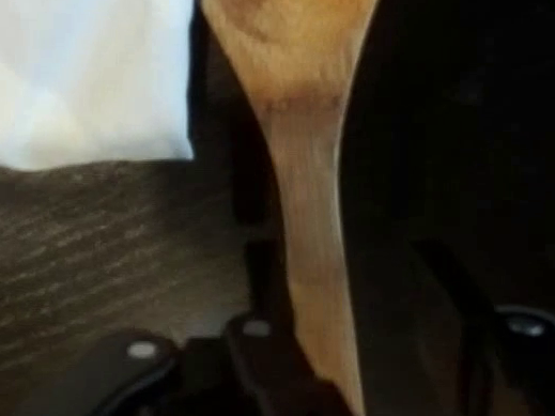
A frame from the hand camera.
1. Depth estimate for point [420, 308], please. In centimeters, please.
Approximately 16.8 cm.
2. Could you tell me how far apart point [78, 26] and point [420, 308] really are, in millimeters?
Approximately 90 mm.
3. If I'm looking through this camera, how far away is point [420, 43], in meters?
Approximately 0.169 m.
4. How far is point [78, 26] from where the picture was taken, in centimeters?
Approximately 13.5 cm.
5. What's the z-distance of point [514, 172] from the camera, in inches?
Approximately 7.2 in.
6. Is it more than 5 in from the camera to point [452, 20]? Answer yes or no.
Yes.
